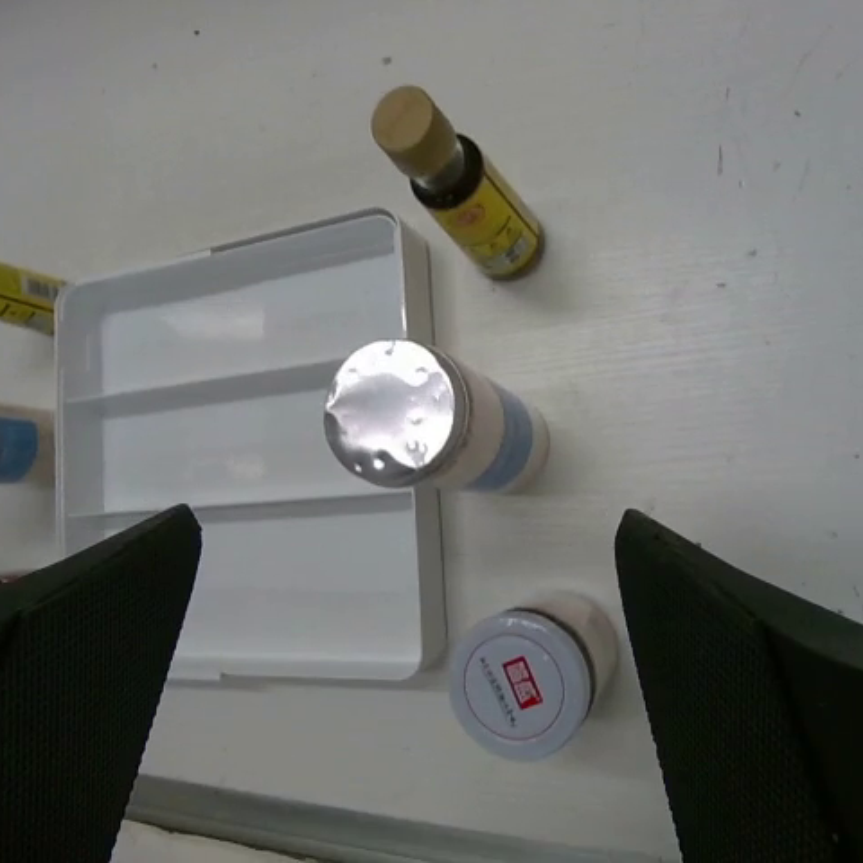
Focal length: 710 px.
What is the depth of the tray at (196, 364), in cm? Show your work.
True size ≈ 27.5 cm
Opposite edges: (236, 246), (256, 675)
Size in pixels = √((256 - 236)² + (675 - 246)²) = 429 px
Distance from the camera = focal length × true size / size in pixels = 710 × 27.5 / 429 = 45.5 cm
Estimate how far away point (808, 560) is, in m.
0.34
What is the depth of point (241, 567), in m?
0.47
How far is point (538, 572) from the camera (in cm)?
39.5
